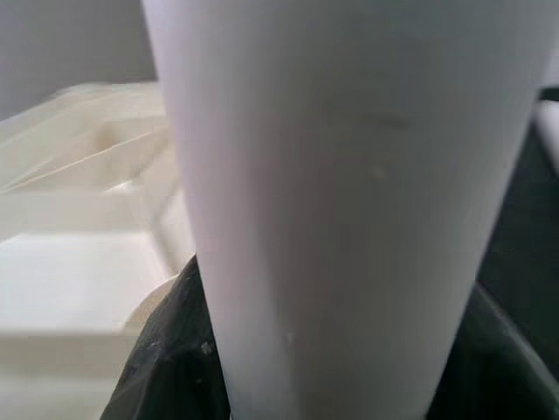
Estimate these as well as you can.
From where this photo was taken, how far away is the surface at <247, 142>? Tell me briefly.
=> The camera is separated from the surface at <247, 142> by 51 millimetres.
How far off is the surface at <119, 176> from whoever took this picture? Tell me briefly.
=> The surface at <119, 176> lies at roughly 301 millimetres from the camera.
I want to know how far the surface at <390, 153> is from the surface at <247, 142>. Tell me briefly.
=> Straight-line distance, the surface at <390, 153> to the surface at <247, 142>: 20 millimetres.
